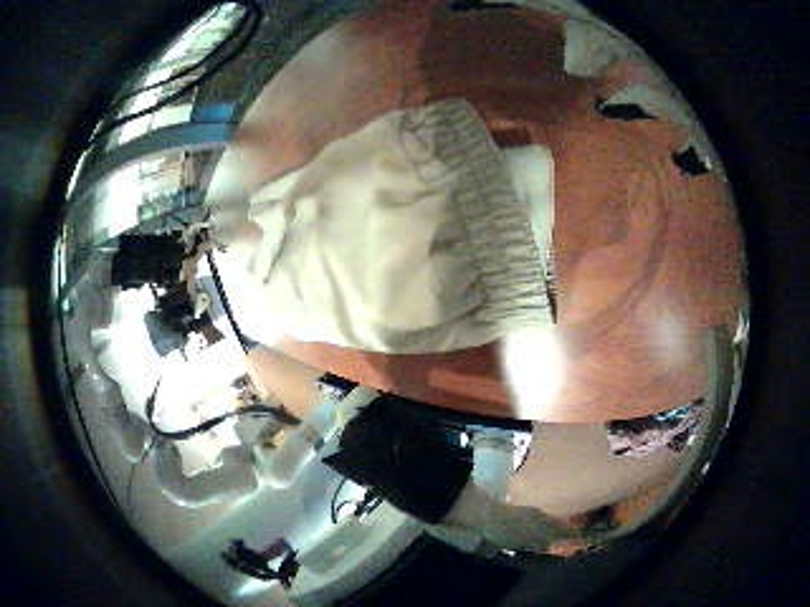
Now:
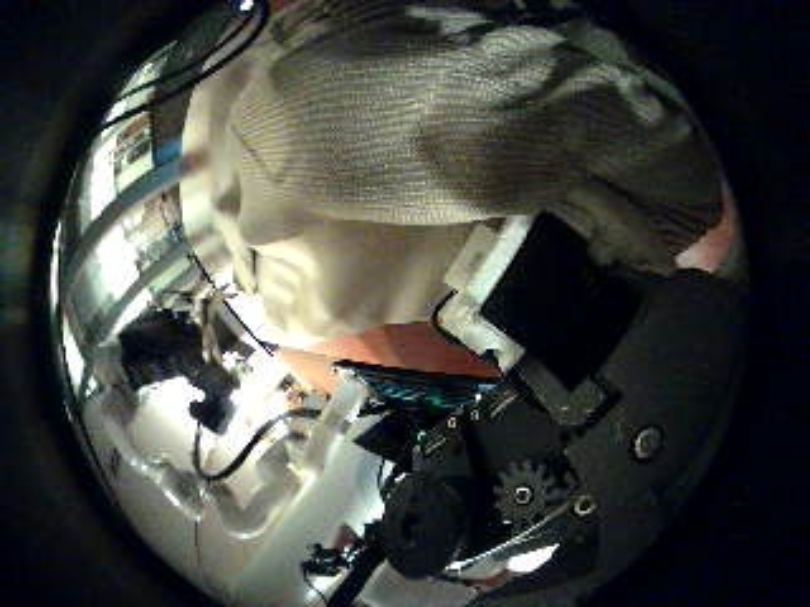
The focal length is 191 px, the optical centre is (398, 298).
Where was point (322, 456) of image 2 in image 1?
[290, 468]
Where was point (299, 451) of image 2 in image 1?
[264, 458]
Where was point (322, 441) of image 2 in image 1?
[295, 453]
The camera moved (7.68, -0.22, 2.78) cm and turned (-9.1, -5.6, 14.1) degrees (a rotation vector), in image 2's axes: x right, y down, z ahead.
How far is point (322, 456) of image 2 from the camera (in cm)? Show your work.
Same point in image 1: (290, 468)
Lens distortion: too large to triangulate
Depth ≈ 39.1 cm
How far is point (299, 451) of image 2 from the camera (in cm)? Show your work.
Same point in image 1: (264, 458)
Lens distortion: too large to triangulate
Depth ≈ 40.3 cm
